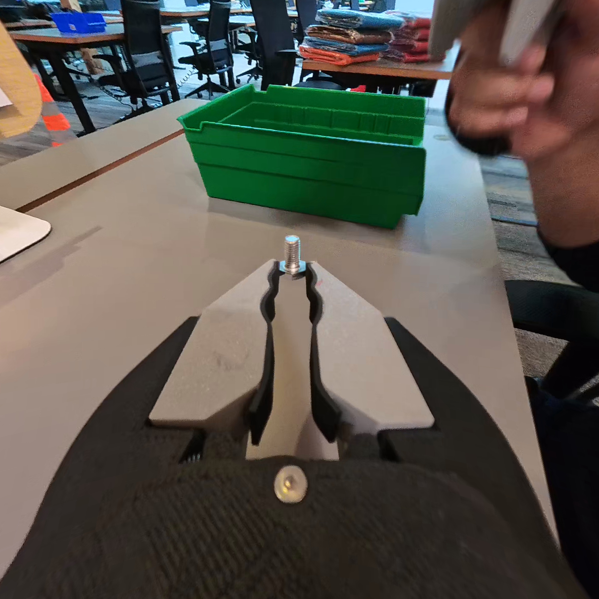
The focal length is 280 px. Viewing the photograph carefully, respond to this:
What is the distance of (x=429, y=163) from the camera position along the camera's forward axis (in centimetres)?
49.4

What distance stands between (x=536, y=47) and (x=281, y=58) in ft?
7.366

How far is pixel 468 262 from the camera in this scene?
0.313m

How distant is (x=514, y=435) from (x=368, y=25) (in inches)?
68.67

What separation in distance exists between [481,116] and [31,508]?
358 mm

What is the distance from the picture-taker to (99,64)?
4518mm

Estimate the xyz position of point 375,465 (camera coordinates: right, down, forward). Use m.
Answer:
(0.014, 0.031, 0.054)

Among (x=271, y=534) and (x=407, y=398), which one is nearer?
(x=271, y=534)

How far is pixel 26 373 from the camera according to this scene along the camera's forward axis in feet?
0.693

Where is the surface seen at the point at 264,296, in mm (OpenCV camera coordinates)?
(-13, -1, 105)

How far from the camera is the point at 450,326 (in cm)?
25.3

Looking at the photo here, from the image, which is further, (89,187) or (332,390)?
(89,187)

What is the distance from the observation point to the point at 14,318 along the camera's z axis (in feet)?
0.805

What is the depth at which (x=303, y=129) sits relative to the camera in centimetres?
46.7

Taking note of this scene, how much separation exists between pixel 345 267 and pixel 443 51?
0.185 meters

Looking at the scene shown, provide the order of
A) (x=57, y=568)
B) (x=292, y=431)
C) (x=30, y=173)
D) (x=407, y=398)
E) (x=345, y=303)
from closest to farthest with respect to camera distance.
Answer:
(x=57, y=568) → (x=407, y=398) → (x=345, y=303) → (x=292, y=431) → (x=30, y=173)

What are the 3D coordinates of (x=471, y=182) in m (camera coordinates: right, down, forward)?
(0.274, -0.187, 0.446)

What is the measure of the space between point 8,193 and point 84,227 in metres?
0.178

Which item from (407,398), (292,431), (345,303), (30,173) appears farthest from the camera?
(30,173)

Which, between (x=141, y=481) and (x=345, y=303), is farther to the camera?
(x=345, y=303)

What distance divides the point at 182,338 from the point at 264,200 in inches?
12.69

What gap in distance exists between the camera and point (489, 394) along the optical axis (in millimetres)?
212

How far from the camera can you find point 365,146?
27.8cm
